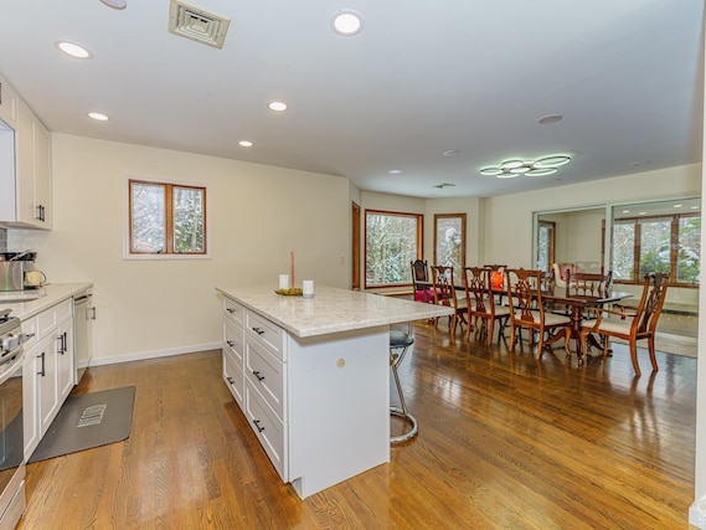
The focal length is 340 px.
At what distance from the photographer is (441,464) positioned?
195cm

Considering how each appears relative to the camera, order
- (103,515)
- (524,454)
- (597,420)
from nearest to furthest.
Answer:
1. (103,515)
2. (524,454)
3. (597,420)

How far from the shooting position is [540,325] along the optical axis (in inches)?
156

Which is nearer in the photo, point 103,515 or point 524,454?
point 103,515

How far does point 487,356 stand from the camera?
3924 mm

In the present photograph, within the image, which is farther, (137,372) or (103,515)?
(137,372)

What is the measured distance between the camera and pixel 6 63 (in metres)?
2.18

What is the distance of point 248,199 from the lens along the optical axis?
453 centimetres

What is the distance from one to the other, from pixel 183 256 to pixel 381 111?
2.85 m

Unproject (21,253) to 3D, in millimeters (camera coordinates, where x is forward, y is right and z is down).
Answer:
(3026, -3023, -102)

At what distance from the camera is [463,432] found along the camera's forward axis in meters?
2.30

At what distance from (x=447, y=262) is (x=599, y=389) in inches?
193

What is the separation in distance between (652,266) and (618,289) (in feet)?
1.97

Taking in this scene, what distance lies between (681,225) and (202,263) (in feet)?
22.0

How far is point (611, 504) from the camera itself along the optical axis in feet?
5.42

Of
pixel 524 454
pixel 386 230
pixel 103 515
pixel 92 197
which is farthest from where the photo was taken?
pixel 386 230

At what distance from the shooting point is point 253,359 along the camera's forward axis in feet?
7.06

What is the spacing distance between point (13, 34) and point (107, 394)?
2.62 metres

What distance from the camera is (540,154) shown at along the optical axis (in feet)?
14.1

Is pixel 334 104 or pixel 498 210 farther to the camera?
pixel 498 210

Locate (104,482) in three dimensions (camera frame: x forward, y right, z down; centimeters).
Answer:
(178, -133, 116)

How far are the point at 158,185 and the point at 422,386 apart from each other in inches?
145

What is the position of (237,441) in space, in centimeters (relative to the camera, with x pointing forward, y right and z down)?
(219, -75, 114)
